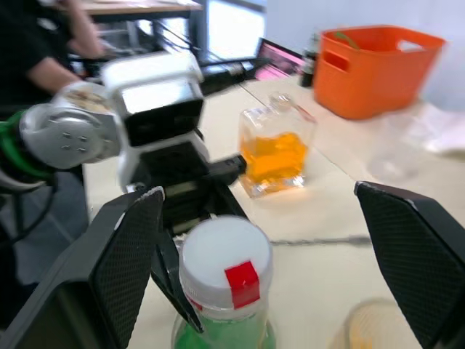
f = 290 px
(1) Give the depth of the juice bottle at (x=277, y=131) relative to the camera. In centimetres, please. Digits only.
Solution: 37.9
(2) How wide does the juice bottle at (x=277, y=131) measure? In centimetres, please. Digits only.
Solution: 9.9
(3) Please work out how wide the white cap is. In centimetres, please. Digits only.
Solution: 3.2
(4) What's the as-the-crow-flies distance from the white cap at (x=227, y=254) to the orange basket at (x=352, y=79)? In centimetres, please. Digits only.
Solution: 56.2
